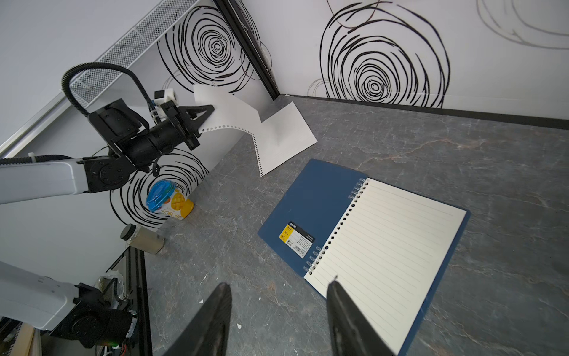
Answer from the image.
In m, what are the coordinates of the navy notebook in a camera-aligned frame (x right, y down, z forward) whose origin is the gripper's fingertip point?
(0.126, 0.034, 0.243)
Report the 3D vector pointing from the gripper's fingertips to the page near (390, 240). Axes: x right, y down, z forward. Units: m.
(0.168, 0.039, 0.205)
